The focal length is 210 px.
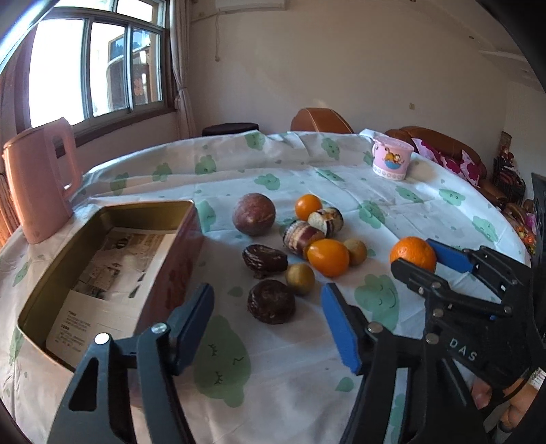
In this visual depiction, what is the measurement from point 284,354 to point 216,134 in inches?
80.45

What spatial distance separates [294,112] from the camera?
214.9 centimetres

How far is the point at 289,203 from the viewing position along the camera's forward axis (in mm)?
298

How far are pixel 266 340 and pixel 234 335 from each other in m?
0.023

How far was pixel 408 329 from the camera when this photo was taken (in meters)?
0.134

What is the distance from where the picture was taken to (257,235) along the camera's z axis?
0.777ft

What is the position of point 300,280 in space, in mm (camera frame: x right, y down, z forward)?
(27, 38, 165)

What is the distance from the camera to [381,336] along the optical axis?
0.065m

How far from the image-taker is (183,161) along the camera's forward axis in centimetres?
38.4

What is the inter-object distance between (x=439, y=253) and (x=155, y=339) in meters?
0.213

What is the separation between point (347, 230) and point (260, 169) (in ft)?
0.720

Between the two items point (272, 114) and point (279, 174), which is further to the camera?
point (272, 114)

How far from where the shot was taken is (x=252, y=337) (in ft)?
0.459

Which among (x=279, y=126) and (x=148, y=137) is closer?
(x=148, y=137)

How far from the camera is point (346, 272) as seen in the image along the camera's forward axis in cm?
19.2

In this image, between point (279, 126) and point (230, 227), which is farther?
point (279, 126)

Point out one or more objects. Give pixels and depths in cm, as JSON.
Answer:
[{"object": "dark wrinkled fruit", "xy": [271, 301], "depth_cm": 14.4}, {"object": "open pink tin", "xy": [102, 270], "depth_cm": 18.4}]

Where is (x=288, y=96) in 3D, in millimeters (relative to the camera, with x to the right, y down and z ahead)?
(249, -1591, 2035)
